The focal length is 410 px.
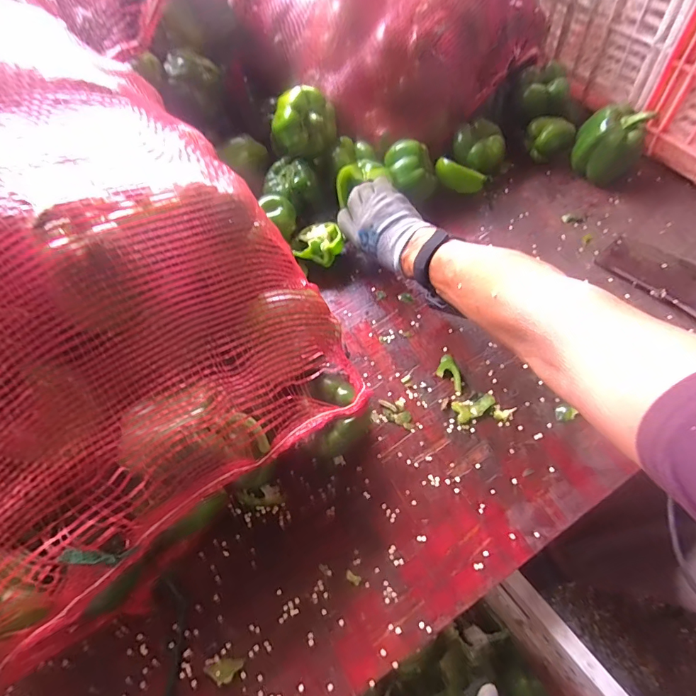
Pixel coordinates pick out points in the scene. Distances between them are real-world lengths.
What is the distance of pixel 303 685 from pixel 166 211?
39.5 cm

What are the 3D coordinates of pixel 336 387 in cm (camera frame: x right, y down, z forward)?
(-1.1, 3.7, 39.2)

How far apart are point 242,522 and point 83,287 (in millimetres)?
264

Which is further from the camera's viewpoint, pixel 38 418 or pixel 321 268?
pixel 321 268

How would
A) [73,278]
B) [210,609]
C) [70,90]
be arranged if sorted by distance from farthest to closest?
[210,609] → [70,90] → [73,278]

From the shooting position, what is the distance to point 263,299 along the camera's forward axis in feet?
1.148

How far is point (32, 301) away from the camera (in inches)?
10.40

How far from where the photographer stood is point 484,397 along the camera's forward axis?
0.463 m

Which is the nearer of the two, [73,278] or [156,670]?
[73,278]

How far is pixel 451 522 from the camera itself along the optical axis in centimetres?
40.2

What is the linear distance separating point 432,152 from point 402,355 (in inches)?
14.35

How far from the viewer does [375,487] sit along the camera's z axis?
1.384 ft

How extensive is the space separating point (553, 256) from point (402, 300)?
22.1cm

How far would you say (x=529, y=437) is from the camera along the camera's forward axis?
0.441 meters

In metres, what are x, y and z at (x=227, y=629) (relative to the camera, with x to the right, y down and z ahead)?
(-0.107, 0.252, 0.370)

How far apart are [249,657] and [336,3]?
0.785 m

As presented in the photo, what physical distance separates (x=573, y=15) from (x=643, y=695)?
1.043 m

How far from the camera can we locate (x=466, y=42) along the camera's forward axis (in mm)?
581

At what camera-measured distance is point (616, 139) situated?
58.2cm

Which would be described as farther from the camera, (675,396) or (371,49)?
(371,49)

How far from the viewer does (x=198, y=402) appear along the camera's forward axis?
0.301 metres

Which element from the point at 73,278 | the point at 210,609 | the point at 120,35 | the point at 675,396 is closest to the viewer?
the point at 675,396

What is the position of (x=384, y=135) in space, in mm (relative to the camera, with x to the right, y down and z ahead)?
(55, -319, 622)
